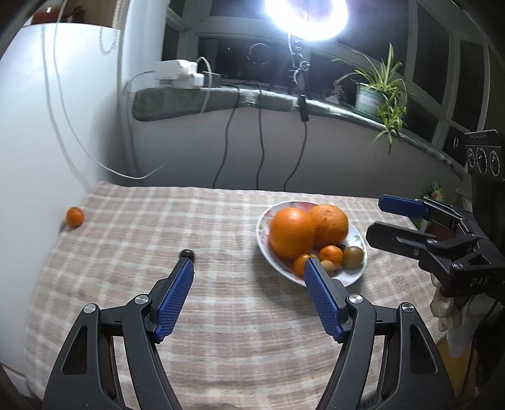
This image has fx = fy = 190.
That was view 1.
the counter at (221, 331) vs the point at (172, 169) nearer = the counter at (221, 331)
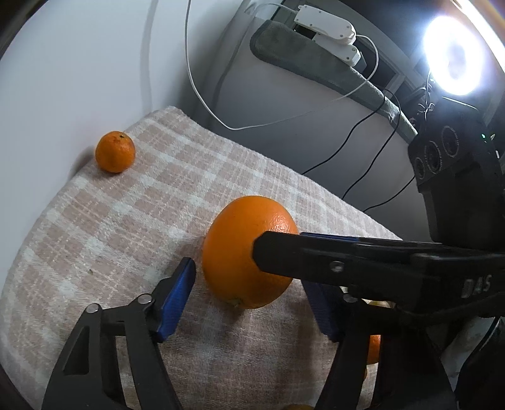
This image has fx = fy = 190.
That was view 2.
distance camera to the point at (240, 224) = 10.6 centimeters
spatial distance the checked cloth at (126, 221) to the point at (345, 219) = 27.2 centimeters
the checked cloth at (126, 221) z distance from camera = 12.6 centimeters
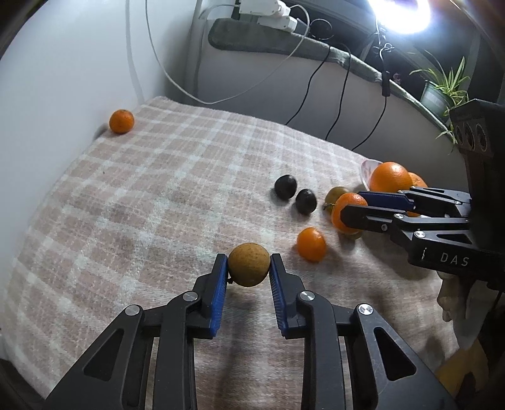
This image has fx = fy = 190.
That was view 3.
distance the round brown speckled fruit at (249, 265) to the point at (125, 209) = 12.0 centimeters
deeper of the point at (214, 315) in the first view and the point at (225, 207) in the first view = the point at (225, 207) in the first view
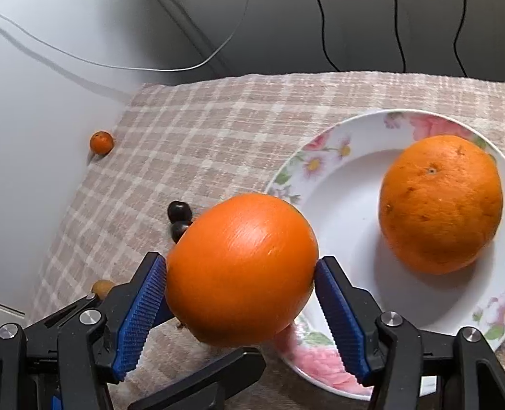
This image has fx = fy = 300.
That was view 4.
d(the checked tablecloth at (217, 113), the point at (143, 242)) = 16.6 centimeters
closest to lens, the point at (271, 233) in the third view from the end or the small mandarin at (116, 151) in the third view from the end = the point at (271, 233) in the third view from the end
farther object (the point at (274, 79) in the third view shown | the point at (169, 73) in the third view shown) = the point at (274, 79) in the third view shown
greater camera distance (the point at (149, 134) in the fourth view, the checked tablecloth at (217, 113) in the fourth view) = the point at (149, 134) in the fourth view
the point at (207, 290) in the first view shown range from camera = 22.6 centimeters
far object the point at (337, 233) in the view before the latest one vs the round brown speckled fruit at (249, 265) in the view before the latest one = the point at (337, 233) in the view before the latest one
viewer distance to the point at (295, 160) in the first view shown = 51.8 centimeters
